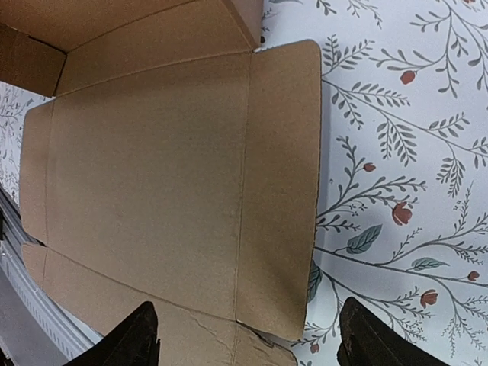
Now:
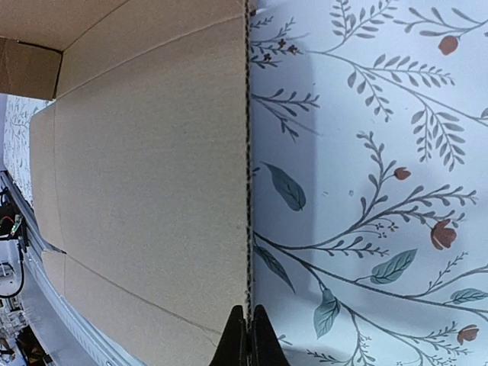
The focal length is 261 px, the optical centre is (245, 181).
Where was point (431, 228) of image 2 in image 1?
[392, 208]
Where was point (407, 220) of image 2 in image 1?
[373, 202]
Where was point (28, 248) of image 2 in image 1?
[2, 242]
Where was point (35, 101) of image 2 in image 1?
[30, 93]
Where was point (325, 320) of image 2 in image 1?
[310, 288]
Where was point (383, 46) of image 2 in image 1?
[359, 76]
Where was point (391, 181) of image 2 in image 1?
[361, 173]
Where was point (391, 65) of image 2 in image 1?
[364, 90]
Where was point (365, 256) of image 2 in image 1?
[342, 231]
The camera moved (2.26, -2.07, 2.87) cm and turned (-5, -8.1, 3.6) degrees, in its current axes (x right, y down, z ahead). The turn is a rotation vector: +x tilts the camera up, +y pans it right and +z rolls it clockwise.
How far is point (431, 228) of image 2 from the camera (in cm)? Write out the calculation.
In image 1: (392, 208)
Lens distortion: too large to triangulate
Estimated depth ≈ 8.8 cm
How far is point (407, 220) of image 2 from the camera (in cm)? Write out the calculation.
In image 1: (373, 202)
Lens distortion: too large to triangulate
Estimated depth ≈ 9.3 cm
